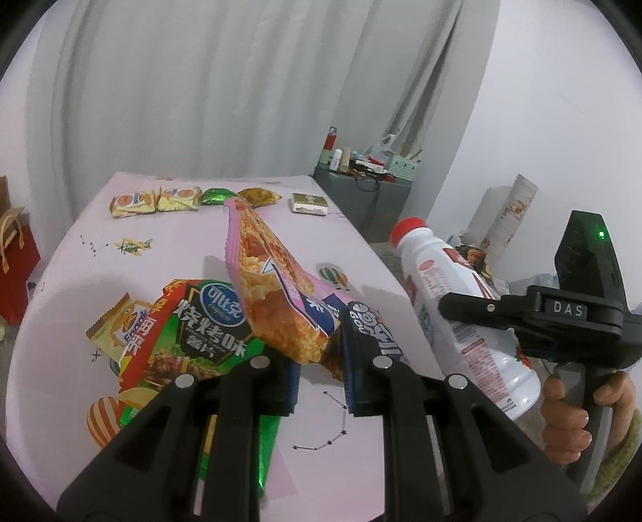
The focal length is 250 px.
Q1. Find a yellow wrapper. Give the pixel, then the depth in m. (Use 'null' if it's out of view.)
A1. (116, 325), 0.185 meters

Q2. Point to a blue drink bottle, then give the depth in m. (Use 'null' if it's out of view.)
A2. null

